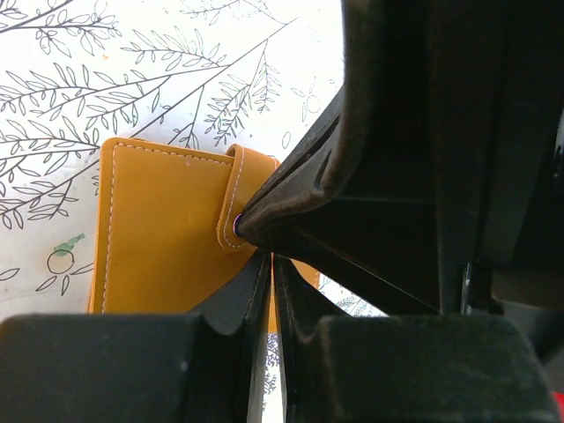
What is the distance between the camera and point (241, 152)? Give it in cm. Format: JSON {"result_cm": 13.8}
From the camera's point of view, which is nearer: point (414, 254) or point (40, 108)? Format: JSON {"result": "point (414, 254)"}
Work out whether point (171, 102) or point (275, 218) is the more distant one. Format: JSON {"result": "point (171, 102)"}
